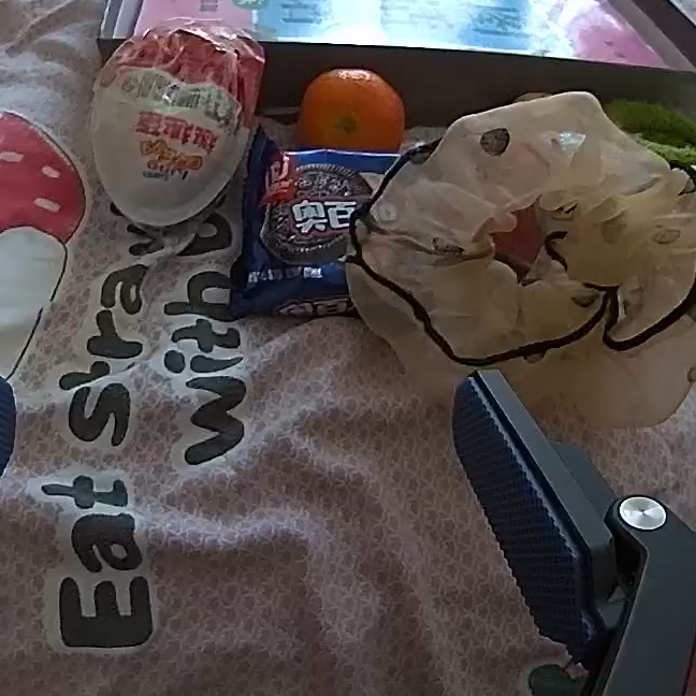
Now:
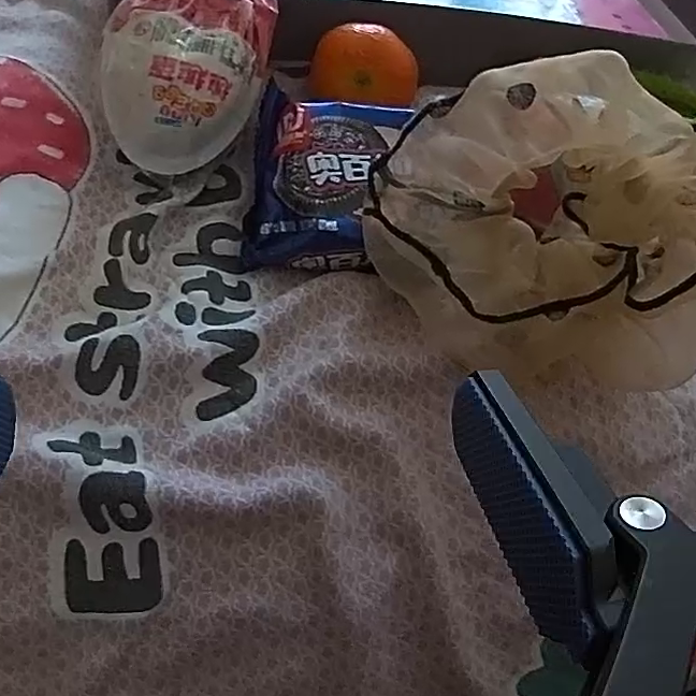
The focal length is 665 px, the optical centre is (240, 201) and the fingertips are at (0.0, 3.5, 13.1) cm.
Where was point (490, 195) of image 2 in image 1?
[470, 239]
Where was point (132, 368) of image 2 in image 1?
[123, 416]
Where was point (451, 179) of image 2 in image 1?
[432, 225]
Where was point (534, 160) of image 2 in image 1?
[511, 204]
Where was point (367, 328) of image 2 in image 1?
[352, 372]
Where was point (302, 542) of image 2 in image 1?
[286, 581]
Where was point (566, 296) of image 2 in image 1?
[544, 338]
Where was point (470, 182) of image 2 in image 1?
[451, 226]
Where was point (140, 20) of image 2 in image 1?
[126, 77]
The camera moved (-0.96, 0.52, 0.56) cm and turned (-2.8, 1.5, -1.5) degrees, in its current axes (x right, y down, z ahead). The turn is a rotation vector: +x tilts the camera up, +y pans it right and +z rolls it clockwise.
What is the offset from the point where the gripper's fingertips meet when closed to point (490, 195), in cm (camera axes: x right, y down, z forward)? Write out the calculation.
Match in image 1: (470, 239)
Lens distortion: too large to triangulate
Depth ≈ 17.0 cm
Right of the camera ≈ 6.7 cm
Down from the camera ≈ -0.2 cm
From the fingertips = (right, down, depth) − fingertips = (6.7, -0.2, 17.0) − (0.0, 3.5, 13.1) = (6.7, -3.7, 3.9) cm
Is that point where the fingertips would close? no
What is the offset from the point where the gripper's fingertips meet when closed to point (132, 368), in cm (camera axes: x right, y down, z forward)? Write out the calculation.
Match in image 1: (123, 416)
Lens distortion: too large to triangulate
Depth ≈ 16.6 cm
Right of the camera ≈ -2.8 cm
Down from the camera ≈ 4.3 cm
From the fingertips = (right, down, depth) − fingertips = (-2.8, 4.3, 16.6) − (0.0, 3.5, 13.1) = (-2.8, 0.8, 3.5) cm
Is that point where the fingertips would close? no
